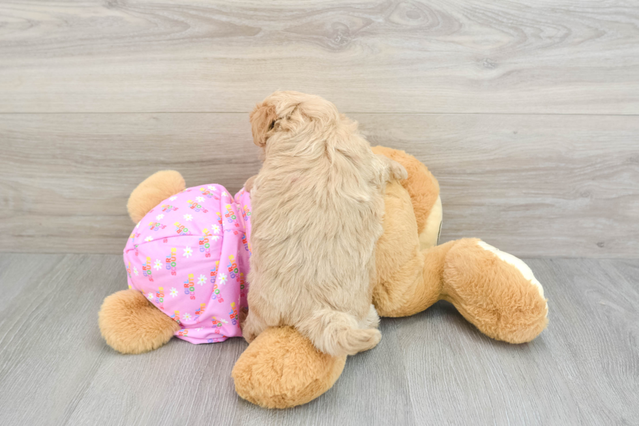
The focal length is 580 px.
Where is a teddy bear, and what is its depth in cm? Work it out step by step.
Position in the image: (392, 296)
Endpoints: (105, 299), (532, 273)
Size in the image = √((532 - 105)² + (299 - 273)²) = 428 px
Real size ≈ 43.0 cm
Distance = focal length · real size / size in the image = 580 · 43.0 / 428 = 58.3 cm
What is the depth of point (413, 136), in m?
0.68
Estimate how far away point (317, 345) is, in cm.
49.8
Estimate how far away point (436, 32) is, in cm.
63.6
